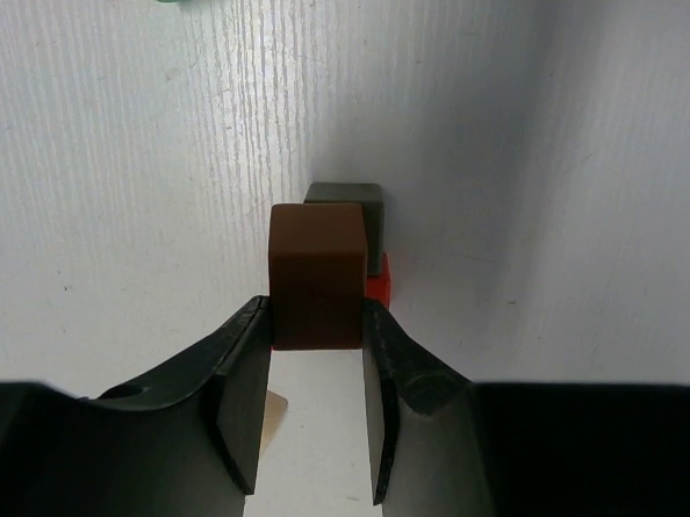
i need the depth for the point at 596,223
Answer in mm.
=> 193 mm
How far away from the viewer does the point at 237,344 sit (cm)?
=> 10.1 cm
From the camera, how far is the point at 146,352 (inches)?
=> 8.8 in
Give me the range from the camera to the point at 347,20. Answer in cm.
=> 16.6 cm
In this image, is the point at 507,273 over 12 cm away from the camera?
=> Yes
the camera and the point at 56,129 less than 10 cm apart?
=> No
